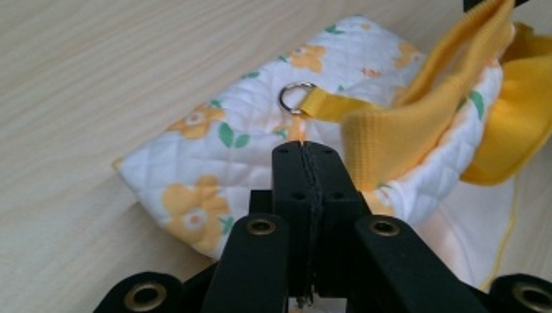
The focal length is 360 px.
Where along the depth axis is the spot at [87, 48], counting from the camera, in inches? 8 in
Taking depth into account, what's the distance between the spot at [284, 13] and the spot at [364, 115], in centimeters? 20 cm
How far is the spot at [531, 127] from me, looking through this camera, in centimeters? 14 cm
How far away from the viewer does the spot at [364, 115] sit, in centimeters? 10 cm
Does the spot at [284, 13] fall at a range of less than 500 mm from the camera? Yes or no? yes
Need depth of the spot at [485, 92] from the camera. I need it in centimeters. 13 cm
